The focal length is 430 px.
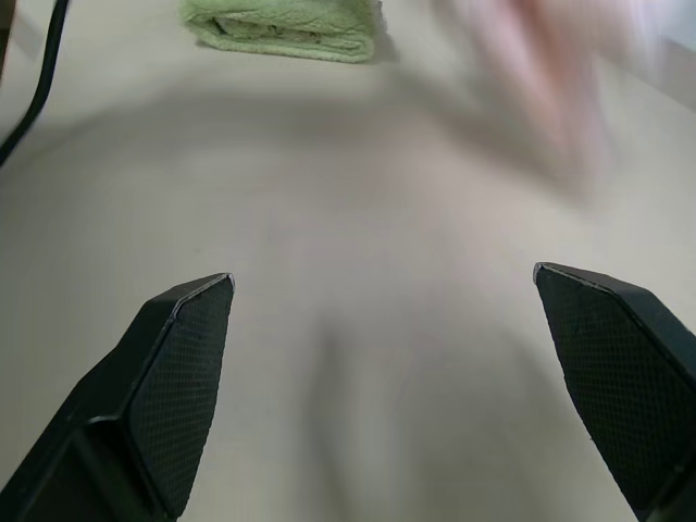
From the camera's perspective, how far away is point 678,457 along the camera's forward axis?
2.41 inches

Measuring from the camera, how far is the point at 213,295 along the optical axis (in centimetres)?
8.9

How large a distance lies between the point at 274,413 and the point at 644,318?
11.7cm

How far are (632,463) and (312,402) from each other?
0.346 ft

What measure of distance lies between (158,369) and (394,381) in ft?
0.374

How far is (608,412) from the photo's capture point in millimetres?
74

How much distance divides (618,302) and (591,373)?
0.052 feet

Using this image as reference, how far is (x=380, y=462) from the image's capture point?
0.143 meters

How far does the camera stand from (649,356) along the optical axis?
2.51 inches

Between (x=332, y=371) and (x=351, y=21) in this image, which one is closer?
(x=332, y=371)

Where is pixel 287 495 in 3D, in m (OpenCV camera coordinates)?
(-0.017, 0.072, 0.131)

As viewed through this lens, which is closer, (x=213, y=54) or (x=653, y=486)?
(x=653, y=486)

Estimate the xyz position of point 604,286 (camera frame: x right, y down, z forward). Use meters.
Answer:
(0.047, 0.005, 0.077)

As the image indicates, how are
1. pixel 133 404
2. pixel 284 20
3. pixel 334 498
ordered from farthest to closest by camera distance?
pixel 284 20 > pixel 334 498 > pixel 133 404

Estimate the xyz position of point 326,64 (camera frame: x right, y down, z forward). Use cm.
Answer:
(-1.3, -16.4, 35.8)

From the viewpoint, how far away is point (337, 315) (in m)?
0.181

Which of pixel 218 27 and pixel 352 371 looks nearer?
pixel 352 371

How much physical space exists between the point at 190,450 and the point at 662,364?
0.076 meters

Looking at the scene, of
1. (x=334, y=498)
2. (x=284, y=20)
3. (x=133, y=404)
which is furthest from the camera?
(x=284, y=20)

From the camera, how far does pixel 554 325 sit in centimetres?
9.5

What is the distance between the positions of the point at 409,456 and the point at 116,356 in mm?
111

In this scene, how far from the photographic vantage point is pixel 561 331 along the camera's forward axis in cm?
9.1

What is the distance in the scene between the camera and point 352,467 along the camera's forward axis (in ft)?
0.464
